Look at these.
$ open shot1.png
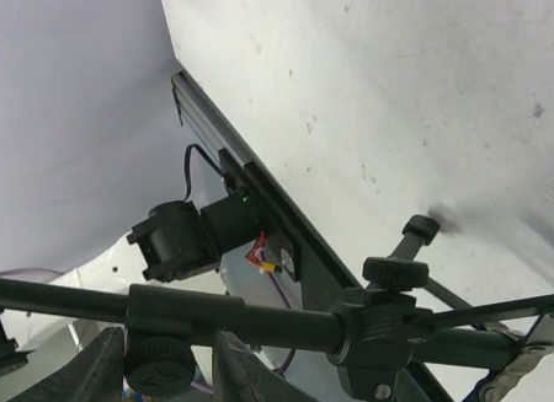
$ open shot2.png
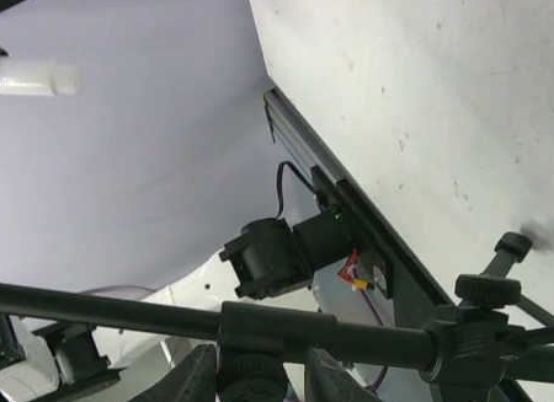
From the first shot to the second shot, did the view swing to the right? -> no
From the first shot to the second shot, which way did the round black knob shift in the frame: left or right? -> right
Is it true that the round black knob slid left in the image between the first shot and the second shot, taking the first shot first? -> no
